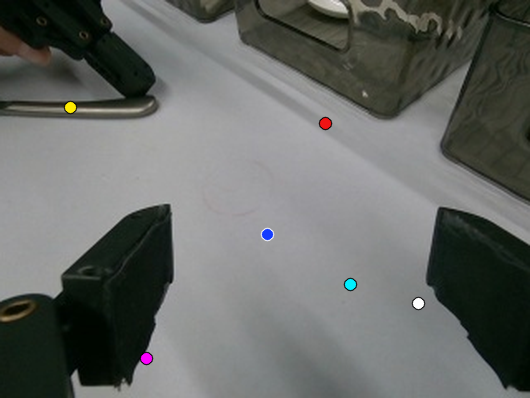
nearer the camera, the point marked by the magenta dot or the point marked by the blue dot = the point marked by the magenta dot
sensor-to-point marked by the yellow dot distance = 0.249 m
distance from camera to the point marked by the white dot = 0.148 m
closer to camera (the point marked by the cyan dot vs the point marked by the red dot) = the point marked by the cyan dot
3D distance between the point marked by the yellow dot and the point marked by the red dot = 0.176 m
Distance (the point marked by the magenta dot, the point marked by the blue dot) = 0.075 m
